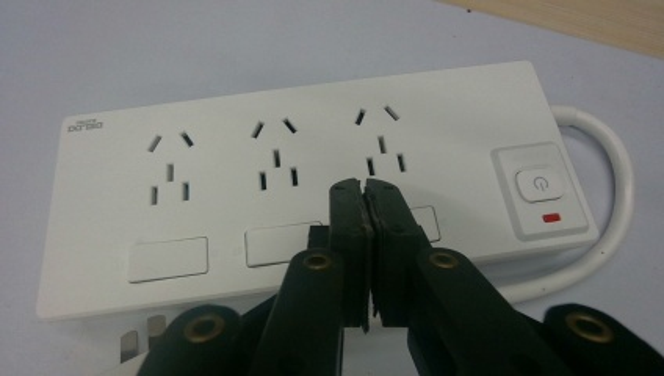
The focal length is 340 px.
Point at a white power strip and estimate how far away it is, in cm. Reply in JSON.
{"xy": [194, 179], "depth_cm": 13.8}
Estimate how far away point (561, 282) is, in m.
0.14
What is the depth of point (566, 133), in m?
0.17
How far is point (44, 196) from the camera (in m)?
0.16
